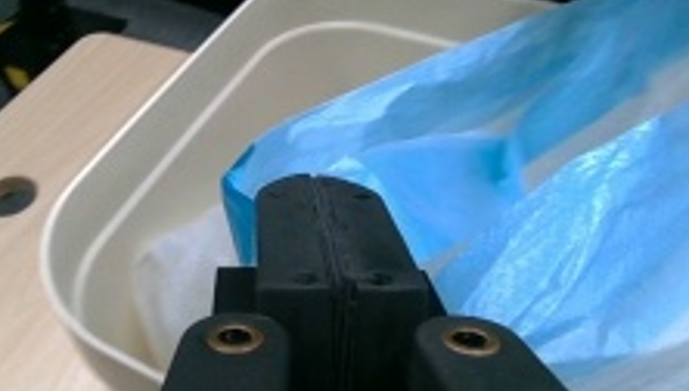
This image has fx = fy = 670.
The distance of the surface at (91, 26) from the surface at (405, 321) is about 185.6 centimeters.
The range offset of the surface at (91, 26) beyond the surface at (405, 321) is 165.7 centimeters.
The camera is separated from the surface at (560, 44) by 17.8 centimeters.
The camera sees the surface at (51, 252) at a depth of 14.6 centimeters.
